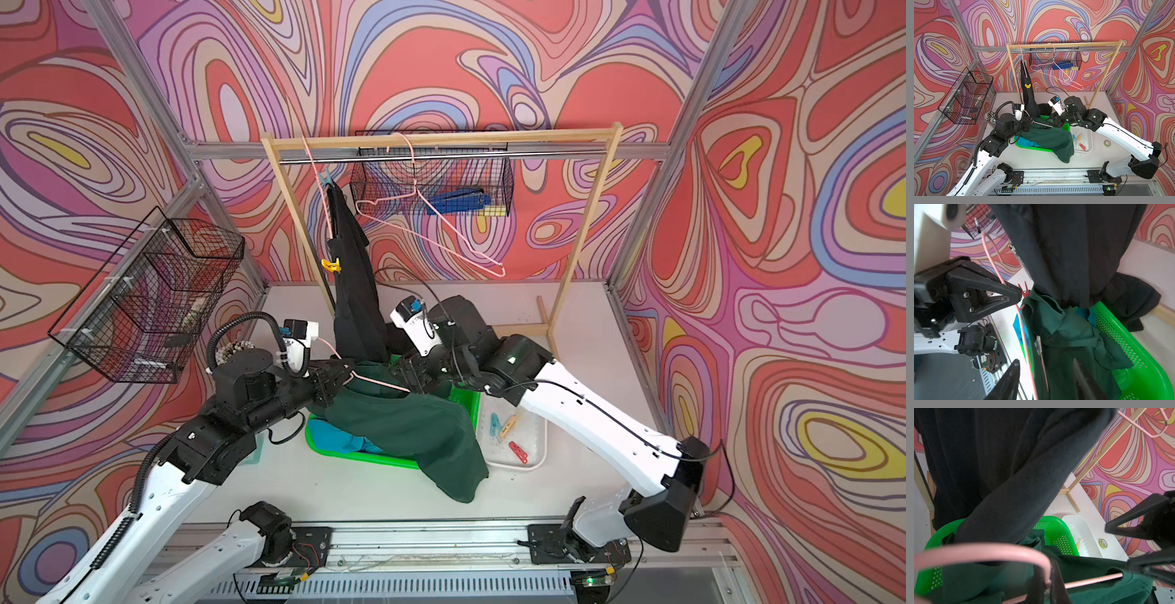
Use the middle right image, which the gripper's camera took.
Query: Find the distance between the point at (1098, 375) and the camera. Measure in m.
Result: Roughly 0.257 m.
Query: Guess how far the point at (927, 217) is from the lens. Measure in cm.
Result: The camera is 10.7 cm from the point at (927, 217).
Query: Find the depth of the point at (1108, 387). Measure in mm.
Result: Roughly 252 mm from the viewpoint.
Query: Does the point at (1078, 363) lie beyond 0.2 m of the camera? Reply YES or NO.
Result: NO
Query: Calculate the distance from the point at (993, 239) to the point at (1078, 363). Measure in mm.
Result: I get 619 mm.
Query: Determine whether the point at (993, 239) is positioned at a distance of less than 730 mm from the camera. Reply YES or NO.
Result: YES
